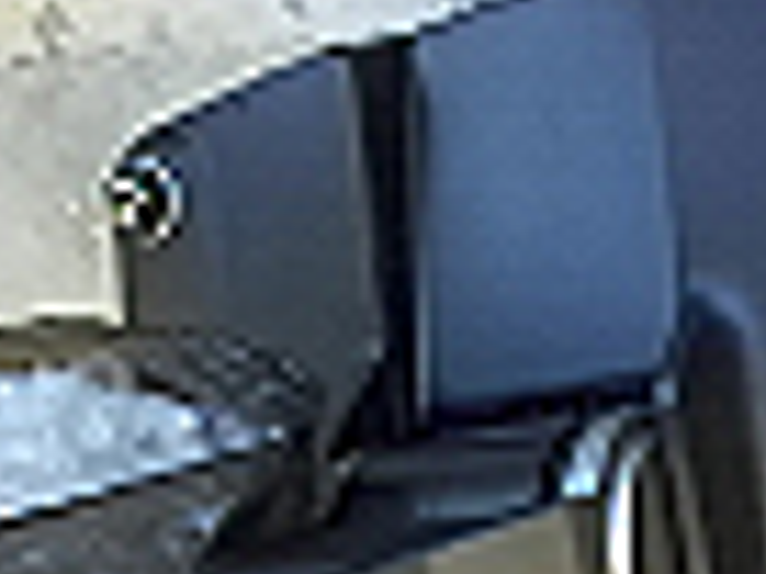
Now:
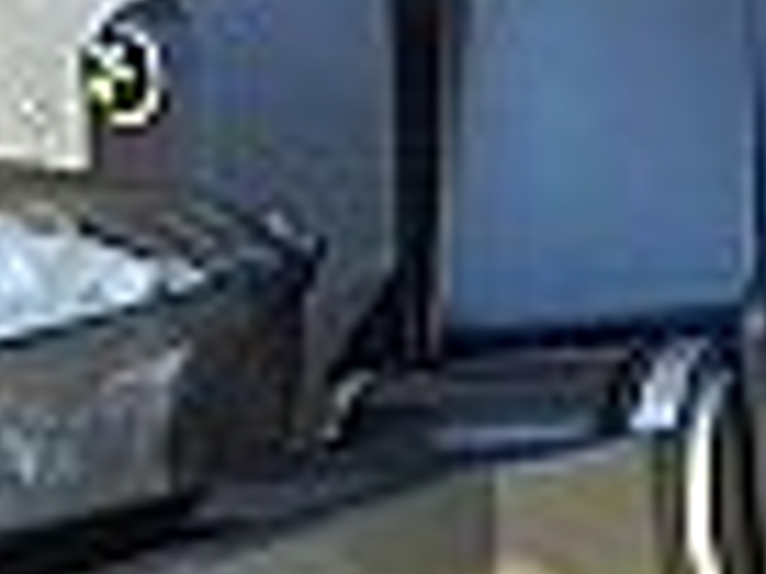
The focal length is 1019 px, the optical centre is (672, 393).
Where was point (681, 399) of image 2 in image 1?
[602, 468]
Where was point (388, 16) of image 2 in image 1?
[360, 131]
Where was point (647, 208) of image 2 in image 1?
[594, 281]
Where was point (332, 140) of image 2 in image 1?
[322, 240]
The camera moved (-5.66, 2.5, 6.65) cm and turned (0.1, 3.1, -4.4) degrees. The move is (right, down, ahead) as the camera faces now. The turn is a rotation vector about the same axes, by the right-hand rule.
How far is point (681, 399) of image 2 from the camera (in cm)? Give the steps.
Match in image 1: (602, 468)
Lens distortion: small
With the camera's turn undone = (602, 468) rotated by (-0.1, -3.1, 4.4) degrees = (541, 462)
Disparity in x = 541 - 681 = -140 px
Pixels from centre = 541 - 672 = -131 px
Depth = (focal length * move right - pixels from centre * move ahead) / disparity = (1019 * (-5.66) - (-131) * 6.65) / (-140) = (-5767.54 - (-871.15)) / (-140) = -4896.39 / (-140) = 35.0 cm
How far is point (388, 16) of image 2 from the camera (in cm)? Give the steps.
Match in image 1: (360, 131)
Lens distortion: small
With the camera's turn undone = (360, 131) rotated by (-0.1, -3.1, 4.4) degrees = (320, 103)
Disparity in y = 103 - 16 = 87 px
Pixels from centre = 103 - 393 = -290 px
Depth = (focal length * move down - pixels from centre * move ahead) / disparity = (1019 * 2.5 - (-290) * 6.65) / 87 = (2547.5 - (-1928.5)) / 87 = 4476 / 87 = 51.4 cm
